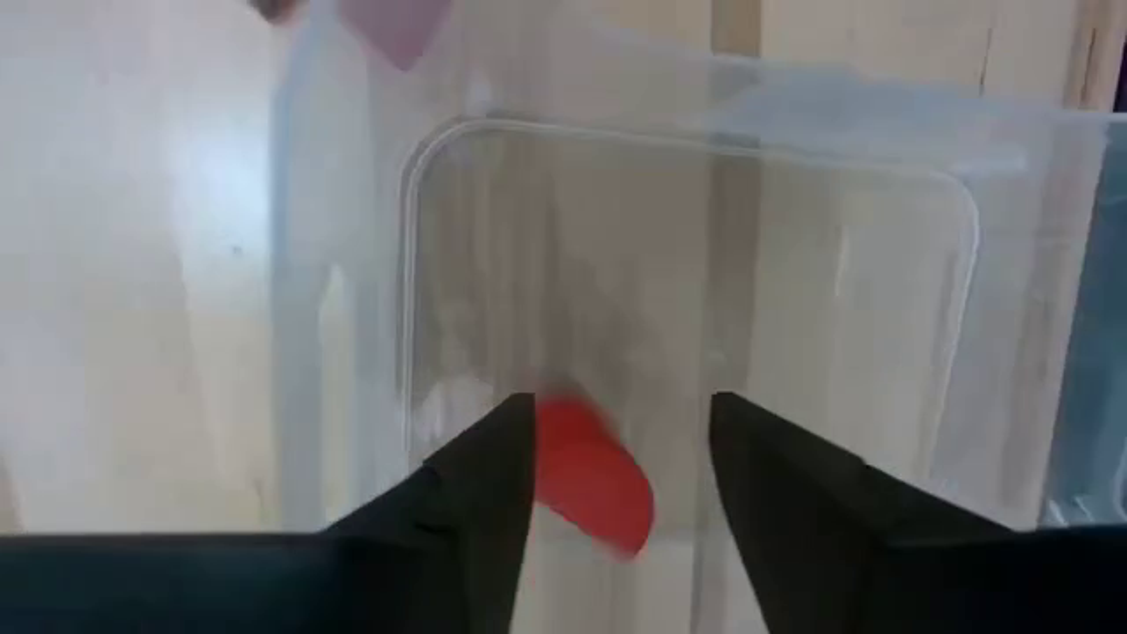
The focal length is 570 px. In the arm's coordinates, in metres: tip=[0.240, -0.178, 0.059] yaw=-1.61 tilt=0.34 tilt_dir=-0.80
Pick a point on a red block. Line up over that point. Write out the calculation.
Red block: pixel (590, 493)
Spot straight below the gripper: (558, 369)
Error right in the image ≈ 0.003 m
Error up in the image ≈ -0.027 m
Image right, in the arm's axes = (cos(yaw), sin(yaw)) = (cos(-1.61), sin(-1.61)) = (-0.039, -0.999)
Image up, in the arm's axes = (-sin(yaw), cos(yaw)) = (0.999, -0.039)
Move = error right * image right + error up * image up = 0.003 * (-0.039, -0.999) + (-0.027) * (0.999, -0.039) = (-0.027, -0.002) m
New position = tip + move = (0.240, -0.178) + (-0.027, -0.002) = (0.213, -0.180) m
Length of the move = sqrt((-0.027)^2 + (-0.002)^2) = 0.027 m
Already lined up (within 0.02 m)? 0.027 >= 0.02, so no
